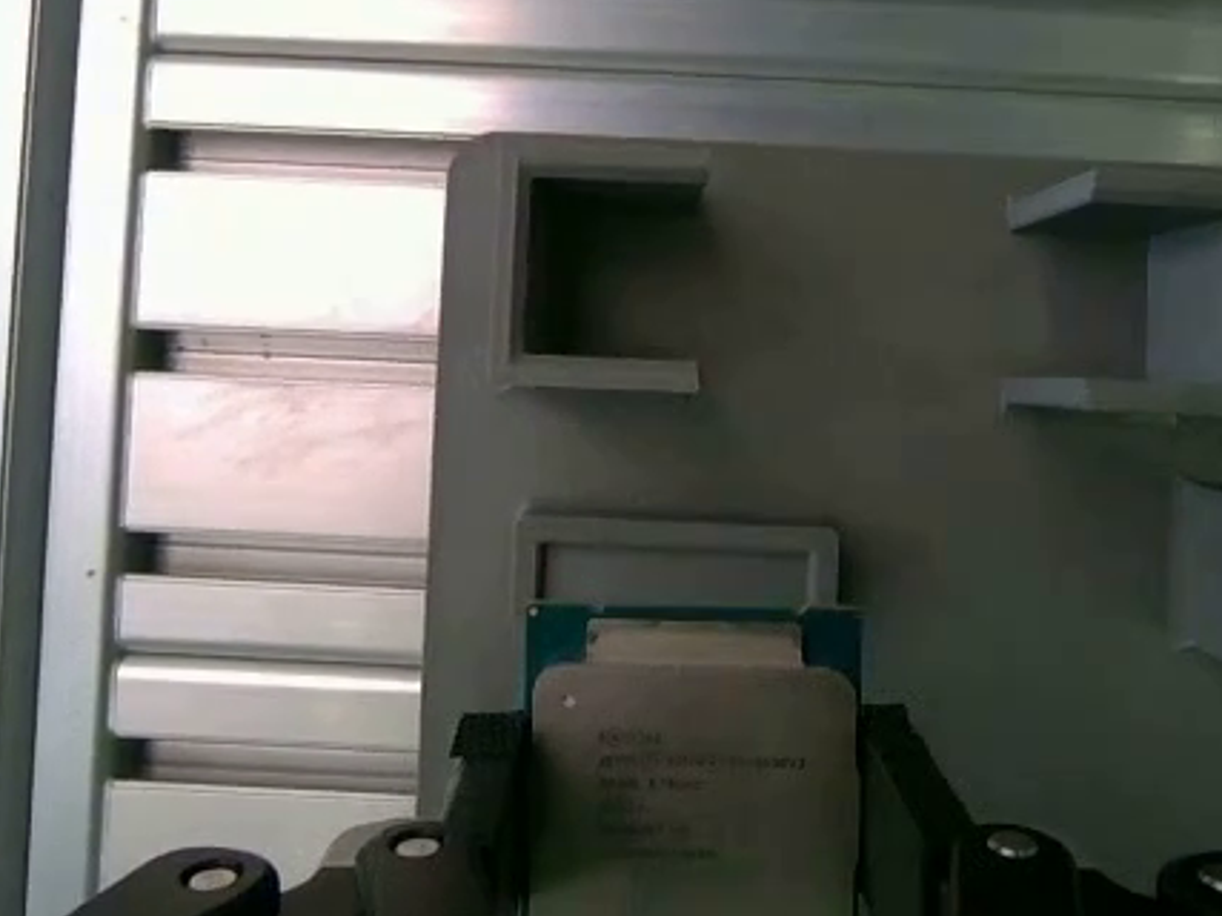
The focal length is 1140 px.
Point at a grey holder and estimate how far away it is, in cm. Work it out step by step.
Pixel: (1209, 239)
Endpoints: (1147, 414), (1154, 171)
Span in the image = sqrt((1154 - 1147)^2 + (414 - 171)^2) = 243 px
Actual span ≈ 3.8 cm
Distance from the camera = focal length * actual span / span in the image = 1140 * 3.8 / 243 = 17.8 cm
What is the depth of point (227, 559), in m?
0.224
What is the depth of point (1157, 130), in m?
0.226
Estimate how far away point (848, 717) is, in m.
0.149
